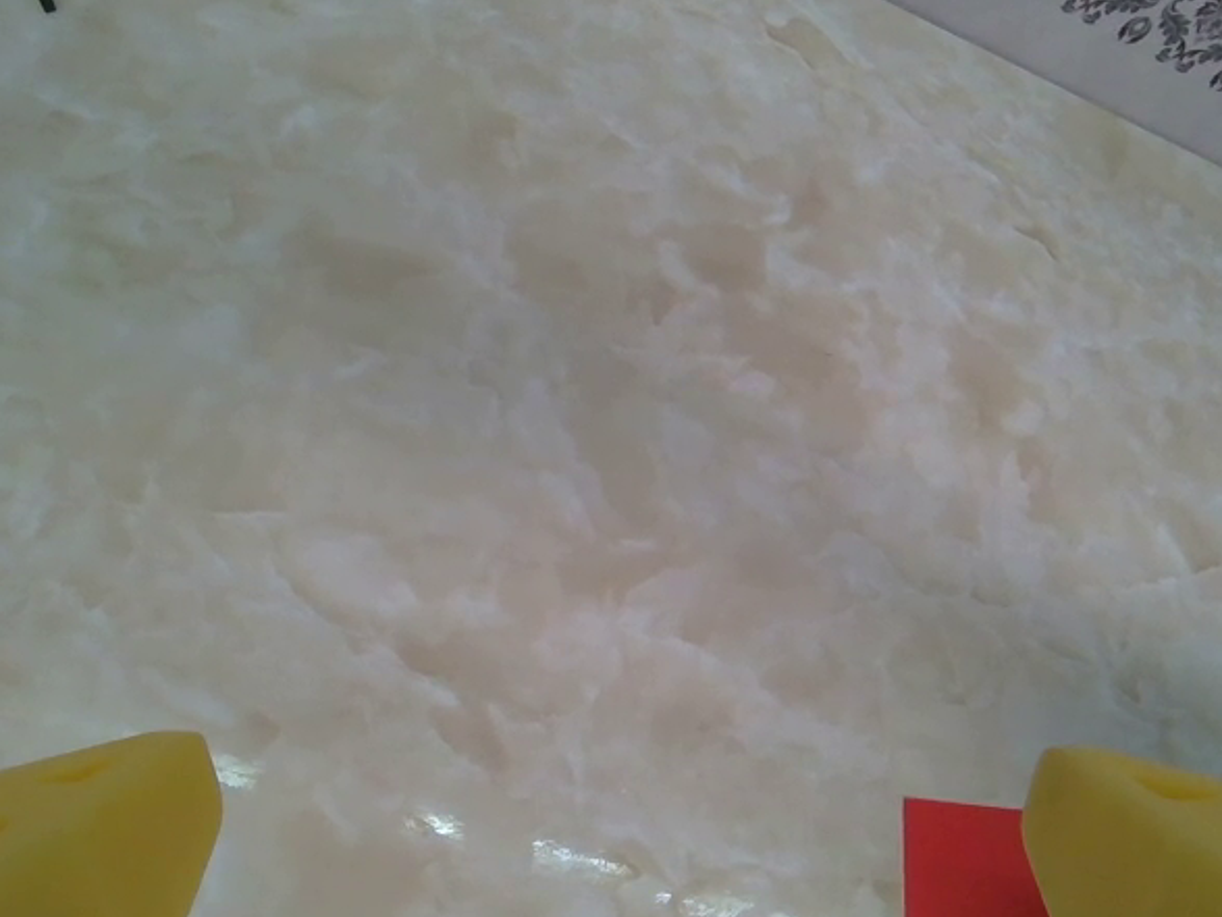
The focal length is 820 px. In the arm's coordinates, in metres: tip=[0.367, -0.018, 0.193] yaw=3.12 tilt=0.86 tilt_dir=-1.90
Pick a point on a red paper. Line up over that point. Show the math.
Red paper: at (975, 915)
Going straight down, the gripper lands at: (427, 780)
Offset right in the picture ~ 0.195 m
Offset up in the picture ~ -0.044 m
Picture right, in the arm's axes = (cos(yaw), sin(yaw)) = (cos(3.12), sin(3.12)) = (-1.000, 0.022)
Picture up, in the arm's axes = (-sin(yaw), cos(yaw)) = (-0.022, -1.000)
Move = offset right * picture right + offset up * picture up = 0.195 * (-1.000, 0.022) + (-0.044) * (-0.022, -1.000) = (-0.194, 0.048) m
Goal = tip + move = (0.367, -0.018) + (-0.194, 0.048) = (0.173, 0.030) m
Distance to move = sqrt((-0.194)**2 + 0.048**2) = 0.200 m
Lined up before the move (within 0.02 m)? 0.200 >= 0.02, so no
